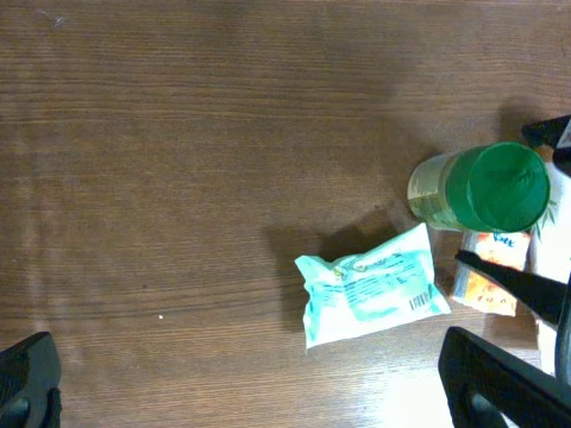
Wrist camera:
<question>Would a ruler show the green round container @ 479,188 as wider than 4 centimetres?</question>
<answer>Yep.</answer>
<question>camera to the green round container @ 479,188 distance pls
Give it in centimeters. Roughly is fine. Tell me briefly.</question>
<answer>The camera is 27 centimetres from the green round container @ 479,188.</answer>
